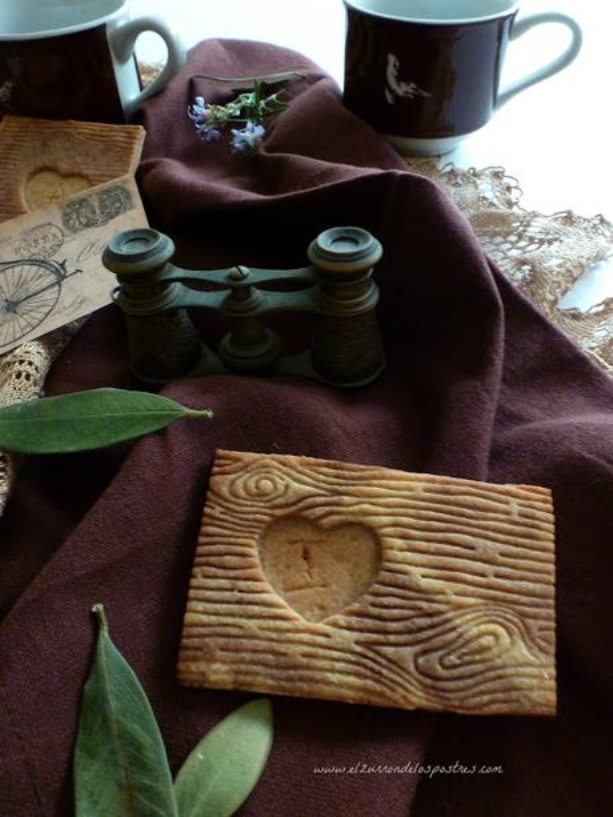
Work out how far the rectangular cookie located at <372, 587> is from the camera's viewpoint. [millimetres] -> Depth: 387 mm.
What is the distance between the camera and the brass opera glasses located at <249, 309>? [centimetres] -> Depth: 44 cm.
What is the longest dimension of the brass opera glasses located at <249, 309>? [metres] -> I make the brass opera glasses located at <249, 309> about 0.10 m.
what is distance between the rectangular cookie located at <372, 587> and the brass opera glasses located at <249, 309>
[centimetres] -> 12 cm
